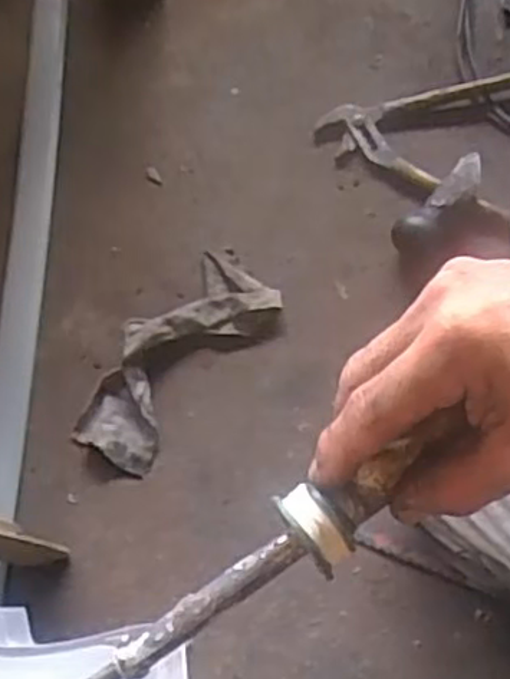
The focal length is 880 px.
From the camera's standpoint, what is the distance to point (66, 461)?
2.674 feet

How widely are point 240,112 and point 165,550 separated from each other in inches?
18.01

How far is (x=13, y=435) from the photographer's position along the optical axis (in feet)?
2.746

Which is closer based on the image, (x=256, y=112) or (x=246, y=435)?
(x=246, y=435)

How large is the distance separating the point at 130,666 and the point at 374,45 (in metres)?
0.774

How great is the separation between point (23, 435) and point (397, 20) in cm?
56.8

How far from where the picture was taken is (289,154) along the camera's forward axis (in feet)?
3.010

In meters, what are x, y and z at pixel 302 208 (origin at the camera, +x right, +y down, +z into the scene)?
(0.049, -0.131, 0.889)

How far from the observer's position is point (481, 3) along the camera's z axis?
0.936 metres

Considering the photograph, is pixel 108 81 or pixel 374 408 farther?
pixel 108 81

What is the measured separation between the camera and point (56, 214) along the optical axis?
91.5 centimetres

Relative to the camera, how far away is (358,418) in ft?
0.975

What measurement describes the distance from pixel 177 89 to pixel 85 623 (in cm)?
54.6

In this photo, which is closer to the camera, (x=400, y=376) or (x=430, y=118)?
(x=400, y=376)

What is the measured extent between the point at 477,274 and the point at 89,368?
1.980 ft

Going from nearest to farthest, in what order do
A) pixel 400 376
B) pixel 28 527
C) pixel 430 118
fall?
1. pixel 400 376
2. pixel 28 527
3. pixel 430 118

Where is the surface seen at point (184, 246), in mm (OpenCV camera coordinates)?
(-66, -92, 893)

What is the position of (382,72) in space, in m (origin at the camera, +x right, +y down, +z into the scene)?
(0.135, -0.280, 0.920)

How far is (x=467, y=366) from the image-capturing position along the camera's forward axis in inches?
11.01

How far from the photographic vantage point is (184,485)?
0.791 metres

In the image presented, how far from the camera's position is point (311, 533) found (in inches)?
12.35

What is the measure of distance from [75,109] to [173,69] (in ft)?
0.363

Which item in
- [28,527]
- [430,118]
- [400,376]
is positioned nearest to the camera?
[400,376]
